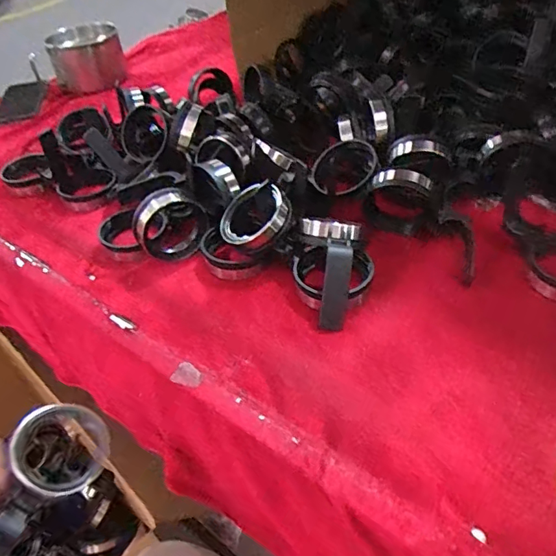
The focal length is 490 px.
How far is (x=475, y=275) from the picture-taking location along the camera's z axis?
439mm

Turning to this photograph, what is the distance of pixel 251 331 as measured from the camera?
0.435m

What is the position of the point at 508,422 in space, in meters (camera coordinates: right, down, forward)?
(0.165, 0.103, 0.352)

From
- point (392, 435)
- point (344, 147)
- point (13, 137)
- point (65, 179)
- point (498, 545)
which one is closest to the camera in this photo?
point (498, 545)

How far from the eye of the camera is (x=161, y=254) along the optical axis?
0.514 meters

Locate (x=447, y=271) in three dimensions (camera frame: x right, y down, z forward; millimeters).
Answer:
(154, -6, 447)

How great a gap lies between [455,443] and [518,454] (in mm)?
41

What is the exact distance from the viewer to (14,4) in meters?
1.606

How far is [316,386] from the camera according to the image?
0.384 m

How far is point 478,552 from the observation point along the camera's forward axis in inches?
11.19

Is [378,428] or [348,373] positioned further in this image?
[348,373]

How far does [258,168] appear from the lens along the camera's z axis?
55.7cm

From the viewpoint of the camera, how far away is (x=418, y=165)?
50.6 centimetres

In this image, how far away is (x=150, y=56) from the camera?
103.4 cm

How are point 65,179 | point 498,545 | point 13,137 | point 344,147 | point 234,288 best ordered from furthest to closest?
point 13,137 → point 65,179 → point 344,147 → point 234,288 → point 498,545

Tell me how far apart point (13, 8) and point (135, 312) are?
1645mm

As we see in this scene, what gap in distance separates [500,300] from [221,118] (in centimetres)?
37.6

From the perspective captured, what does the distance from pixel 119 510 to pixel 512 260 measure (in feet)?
2.508

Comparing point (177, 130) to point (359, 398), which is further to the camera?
point (177, 130)

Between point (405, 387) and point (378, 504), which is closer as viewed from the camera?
point (378, 504)

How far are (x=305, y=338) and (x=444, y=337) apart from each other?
0.378ft

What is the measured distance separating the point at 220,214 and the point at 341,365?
206 millimetres

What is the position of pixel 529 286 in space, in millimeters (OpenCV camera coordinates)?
(220, 7, 431)
